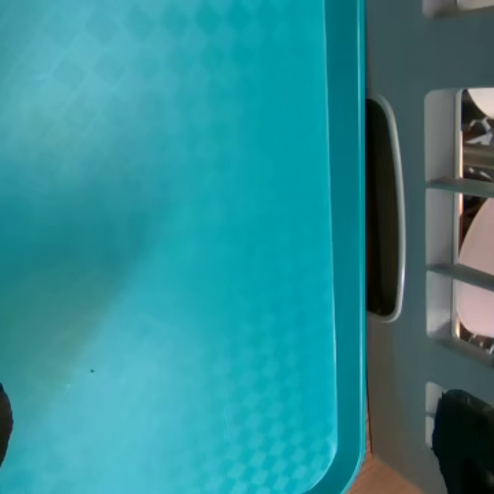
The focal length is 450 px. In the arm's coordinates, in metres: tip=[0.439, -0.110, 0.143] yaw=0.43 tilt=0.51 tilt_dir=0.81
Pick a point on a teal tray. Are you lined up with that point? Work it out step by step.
Teal tray: pixel (74, 207)
Going straight down, the gripper lands at: (84, 245)
Error right in the image ≈ -0.003 m
Error up in the image ≈ 0.019 m
Image right, in the arm's axes = (cos(yaw), sin(yaw)) = (cos(0.43), sin(0.43)) = (0.909, 0.417)
Image up, in the arm's axes = (-sin(yaw), cos(yaw)) = (-0.417, 0.909)
Move = error right × image right + error up × image up = -0.003 × (0.909, 0.417) + 0.019 × (-0.417, 0.909) = (-0.011, 0.016) m
Goal = tip + move = (0.439, -0.110) + (-0.011, 0.016) = (0.428, -0.094) m
Distance to move = √((-0.011)² + 0.016²) = 0.019 m
Lined up (within 0.02 m)? 0.019 < 0.02, so yes
